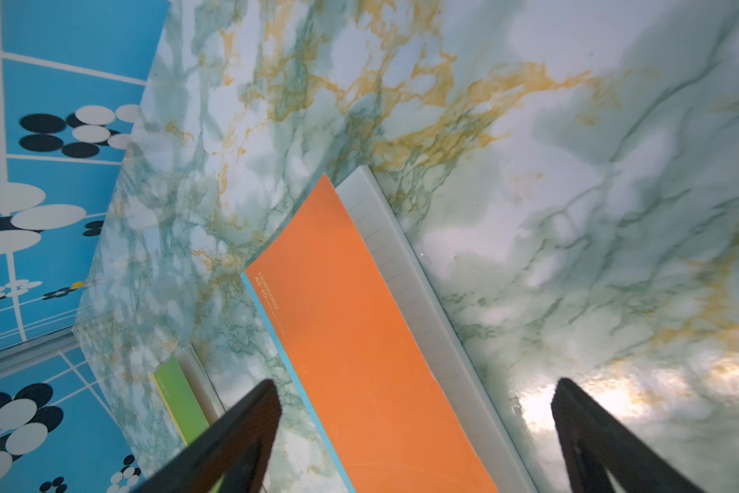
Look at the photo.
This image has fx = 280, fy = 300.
Question: How much up-down offset separates the orange notebook from the TCP's approach line in the tool frame? A rough figure will do.
Answer: Just 4 inches down.

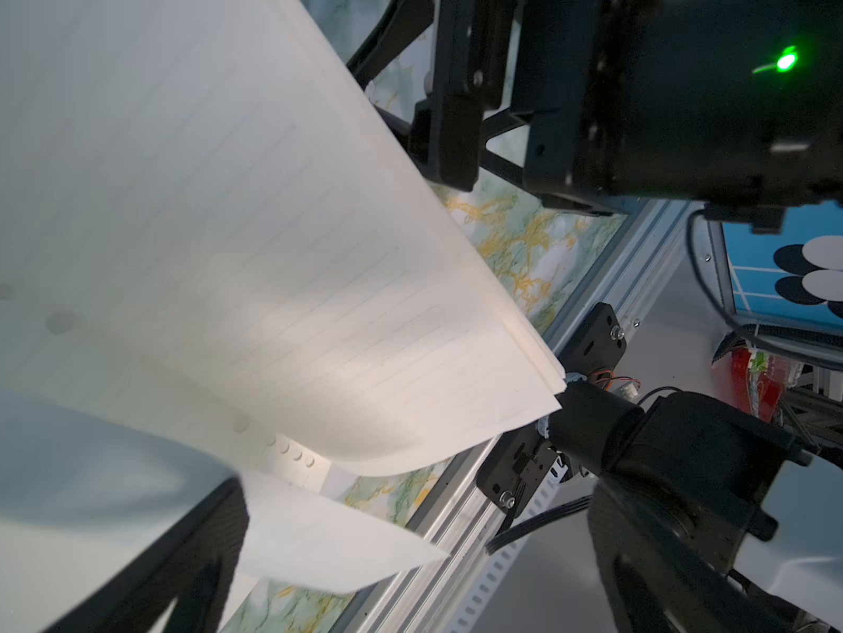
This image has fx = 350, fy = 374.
Question: How much up-down offset separates the notebook seen at (x=293, y=256) from the TCP's approach line in the tool frame? A rough figure will do.
Answer: Just 2 inches up.

